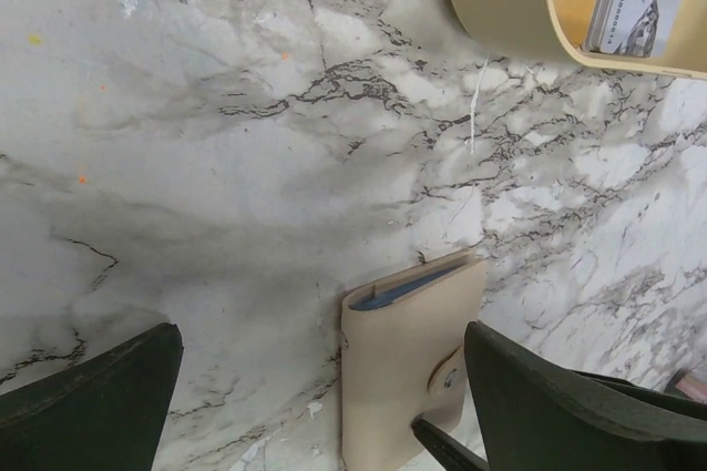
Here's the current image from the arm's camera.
Depth of the tan card holder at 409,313 from the viewer in cm?
19
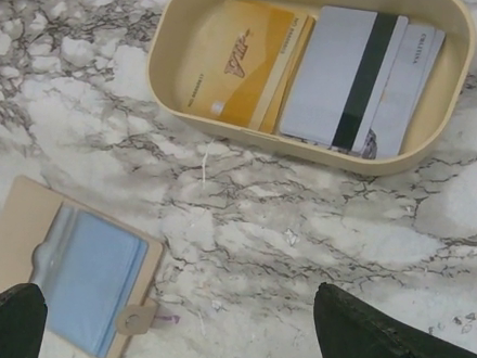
Depth of the card holder at 61,247 from the viewer in cm?
38
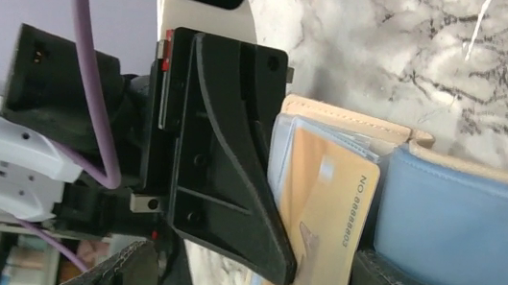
Depth of the yellow-orange credit card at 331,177 from the viewer in cm?
15
